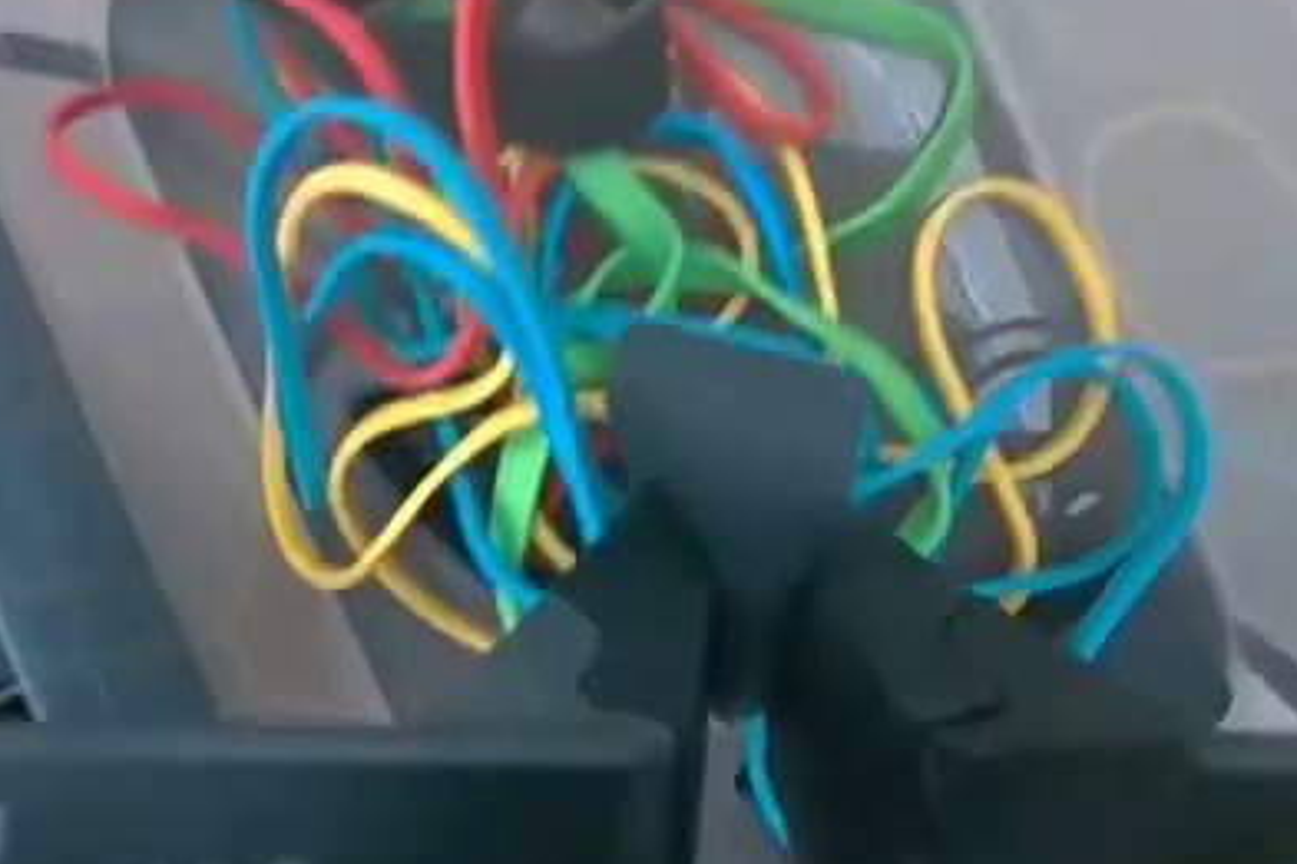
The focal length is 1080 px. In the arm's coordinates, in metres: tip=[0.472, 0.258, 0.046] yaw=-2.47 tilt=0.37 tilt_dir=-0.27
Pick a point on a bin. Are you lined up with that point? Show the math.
Bin: at (4, 435)
Where the gripper would land: (772, 444)
Offset right in the image ≈ -0.123 m
Offset up in the image ≈ -0.002 m
Image right, in the arm's axes = (cos(yaw), sin(yaw)) = (cos(-2.47), sin(-2.47)) = (-0.783, -0.622)
Image up, in the arm's axes = (-sin(yaw), cos(yaw)) = (0.622, -0.783)
Move = offset right · image right + offset up · image up = -0.123 · (-0.783, -0.622) + (-0.002) · (0.622, -0.783) = (0.095, 0.078) m
Target = tip + move = (0.472, 0.258) + (0.095, 0.078) = (0.567, 0.336) m
Distance to move = √(0.095² + 0.078²) = 0.123 m
Lined up (within 0.02 m)? 0.123 ≥ 0.02, so no
